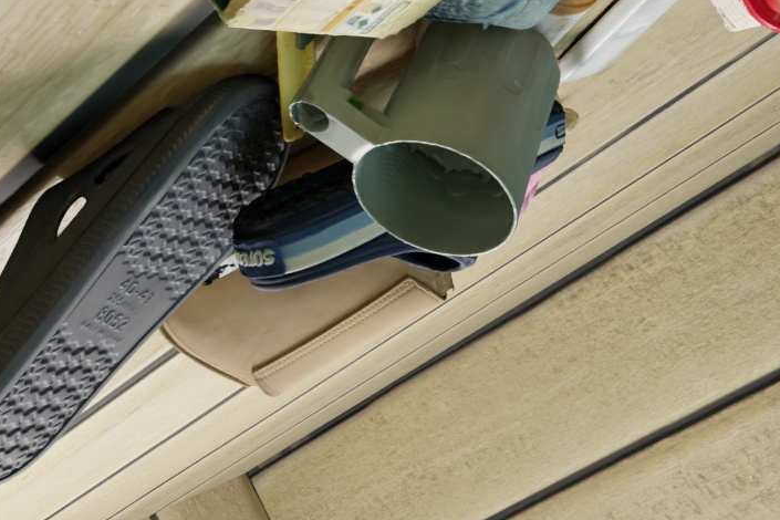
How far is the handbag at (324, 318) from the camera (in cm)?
72.9
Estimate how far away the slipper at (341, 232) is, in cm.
61.0
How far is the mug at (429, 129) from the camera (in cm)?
51.0
